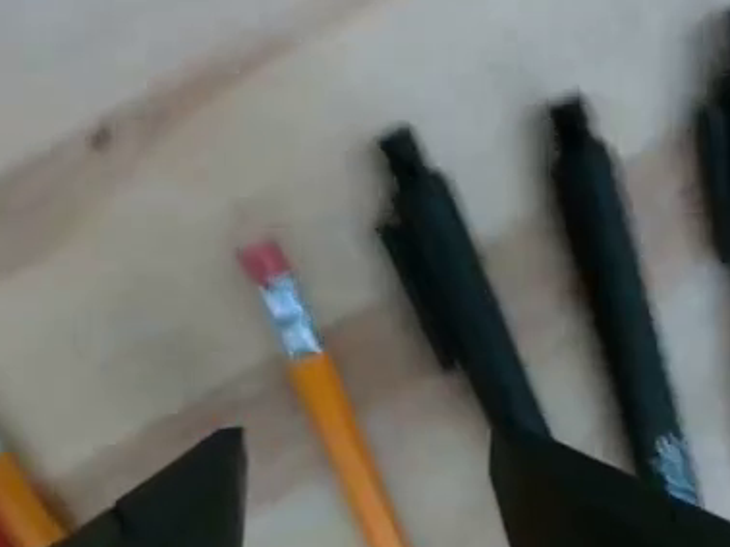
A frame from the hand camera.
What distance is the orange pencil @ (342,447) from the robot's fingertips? approx. 0.5 centimetres
